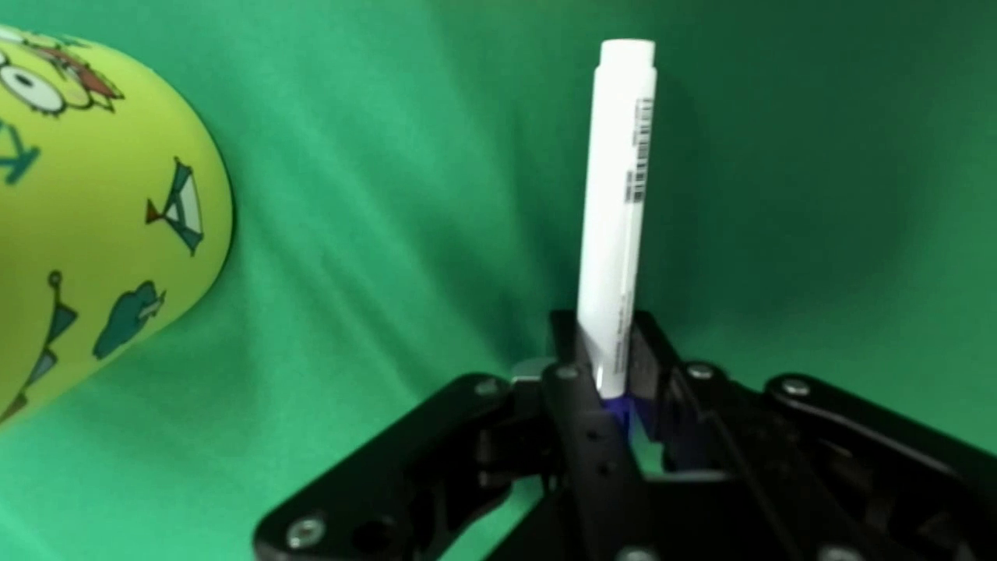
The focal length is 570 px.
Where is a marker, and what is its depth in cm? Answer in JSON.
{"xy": [625, 72], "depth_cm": 13.5}
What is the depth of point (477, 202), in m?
0.162
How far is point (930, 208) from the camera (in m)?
0.159
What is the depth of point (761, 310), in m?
0.170
